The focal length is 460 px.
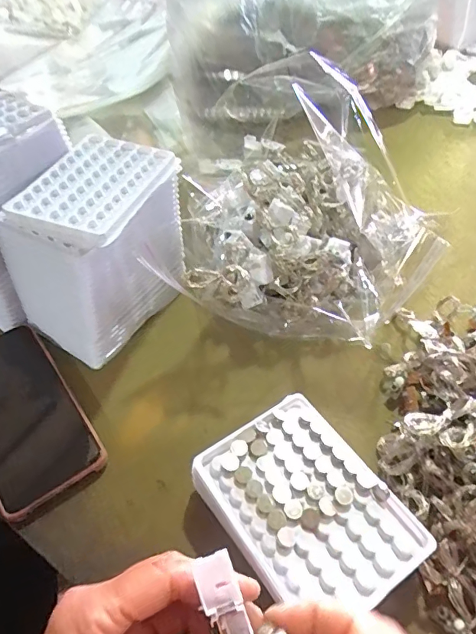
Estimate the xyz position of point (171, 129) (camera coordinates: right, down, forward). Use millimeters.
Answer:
(-106, -299, 732)

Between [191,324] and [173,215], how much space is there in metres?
0.102

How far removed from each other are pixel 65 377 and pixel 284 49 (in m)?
0.518

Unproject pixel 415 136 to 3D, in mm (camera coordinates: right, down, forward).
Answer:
(255, -260, 660)

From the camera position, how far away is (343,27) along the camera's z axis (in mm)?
629

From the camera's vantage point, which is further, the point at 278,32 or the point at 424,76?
the point at 424,76

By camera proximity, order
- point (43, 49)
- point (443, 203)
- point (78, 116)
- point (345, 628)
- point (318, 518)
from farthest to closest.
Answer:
1. point (43, 49)
2. point (78, 116)
3. point (443, 203)
4. point (318, 518)
5. point (345, 628)

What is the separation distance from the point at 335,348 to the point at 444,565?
0.610 feet

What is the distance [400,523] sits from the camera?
28.4cm

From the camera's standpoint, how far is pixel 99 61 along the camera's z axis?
82.1 cm

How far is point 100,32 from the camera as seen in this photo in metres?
0.929

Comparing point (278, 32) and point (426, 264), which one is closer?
point (426, 264)

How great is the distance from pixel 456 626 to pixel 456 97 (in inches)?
28.60

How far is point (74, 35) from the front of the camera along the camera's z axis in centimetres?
96.0

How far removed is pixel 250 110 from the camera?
657 mm

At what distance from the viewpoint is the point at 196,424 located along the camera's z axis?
0.368 metres

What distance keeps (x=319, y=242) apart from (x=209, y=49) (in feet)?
1.143

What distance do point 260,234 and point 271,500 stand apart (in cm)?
23.6

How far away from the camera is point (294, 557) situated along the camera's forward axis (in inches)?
10.66

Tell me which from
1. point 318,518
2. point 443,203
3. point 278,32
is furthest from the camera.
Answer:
point 278,32

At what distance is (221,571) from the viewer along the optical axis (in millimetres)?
228

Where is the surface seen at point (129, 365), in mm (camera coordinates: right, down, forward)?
(-97, 43, 409)

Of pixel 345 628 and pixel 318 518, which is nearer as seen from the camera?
pixel 345 628
